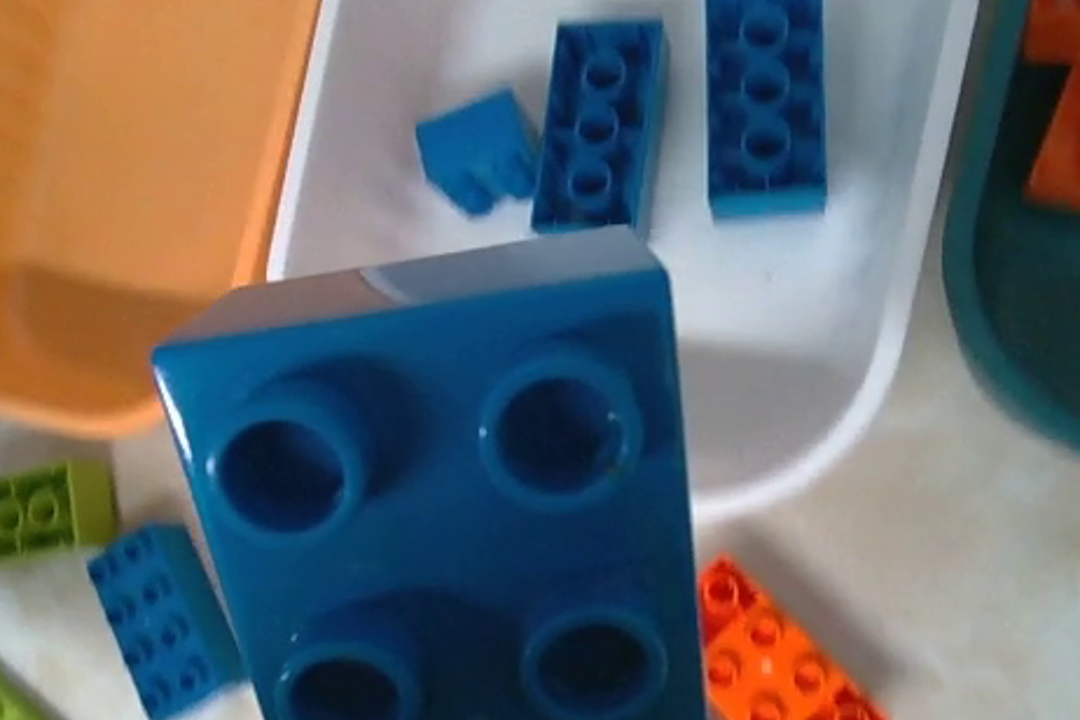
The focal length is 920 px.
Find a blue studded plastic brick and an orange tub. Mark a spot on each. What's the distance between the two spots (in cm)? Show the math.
Blue studded plastic brick: at (767, 104), depth ~ 25.0 cm
Orange tub: at (80, 92), depth ~ 35.3 cm
Gap in the image plane ~ 24.2 cm
Depth gap = 35.3 - 25.0 = 10.3 cm
Straight-line distance = sqrt(gap in the image plane**2 + depth gap**2) = sqrt(24.2**2 + 10.3**2) = 26.3 cm
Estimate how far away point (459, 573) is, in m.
0.065
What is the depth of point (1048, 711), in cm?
24.7
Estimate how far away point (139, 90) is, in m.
0.345
